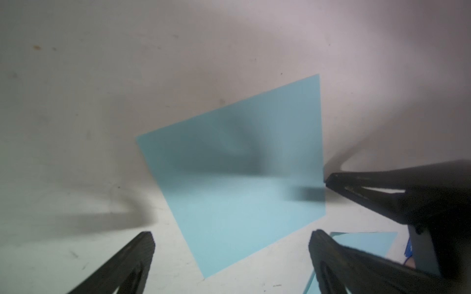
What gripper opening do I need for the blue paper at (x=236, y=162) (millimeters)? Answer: Roughly 118 millimeters.
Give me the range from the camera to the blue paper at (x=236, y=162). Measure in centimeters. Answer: Somewhere near 11.1 centimeters.
